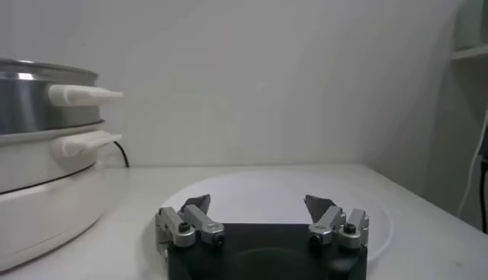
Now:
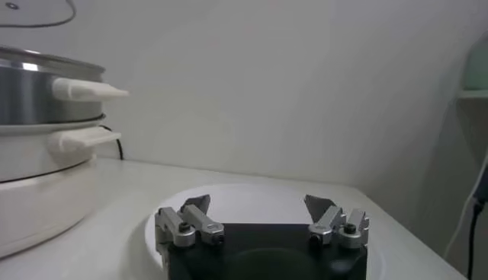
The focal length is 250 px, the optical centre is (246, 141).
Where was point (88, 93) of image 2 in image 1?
[83, 95]
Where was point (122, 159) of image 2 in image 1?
[127, 167]
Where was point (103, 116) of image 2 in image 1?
[102, 121]
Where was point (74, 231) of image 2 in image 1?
[89, 234]
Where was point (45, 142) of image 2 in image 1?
[48, 148]
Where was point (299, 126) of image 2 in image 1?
[296, 110]
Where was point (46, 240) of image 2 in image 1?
[64, 244]
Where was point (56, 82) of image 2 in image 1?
[52, 89]
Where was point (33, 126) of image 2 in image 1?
[36, 133]
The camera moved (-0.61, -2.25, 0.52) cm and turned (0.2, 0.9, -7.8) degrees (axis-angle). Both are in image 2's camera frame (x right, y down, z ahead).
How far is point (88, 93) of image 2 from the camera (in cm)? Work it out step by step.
Same point in image 1: (83, 95)
Lens distortion: small
With the camera's turn undone = (83, 95) rotated by (-0.2, -0.9, 7.8) degrees = (85, 73)
Shift in y = 73 − 93 = -20 px
Pixels from centre = 73 − 141 = -68 px
Depth = (focal length × move down − pixels from centre × move ahead) ÷ shift = (250 × (-2.25) − (-68) × 0.52) ÷ (-20) = (-562.5 − (-35.36)) ÷ (-20) = -527.14 ÷ (-20) = 26.4 cm
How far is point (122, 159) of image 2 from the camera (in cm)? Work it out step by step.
Same point in image 1: (127, 167)
Lens distortion: small
With the camera's turn undone = (127, 167) rotated by (-0.2, -0.9, 7.8) degrees = (120, 151)
Shift in y = 151 − 159 = -8 px, too small to triangulate
Estimated depth ≈ 66.6 cm
